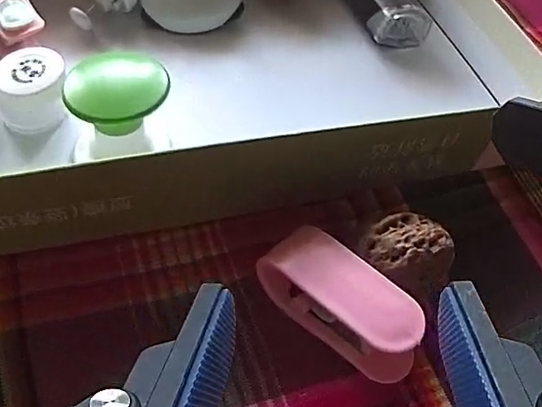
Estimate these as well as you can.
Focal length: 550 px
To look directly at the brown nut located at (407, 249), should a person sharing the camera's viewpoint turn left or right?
right
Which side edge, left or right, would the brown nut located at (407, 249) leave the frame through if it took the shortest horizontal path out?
right
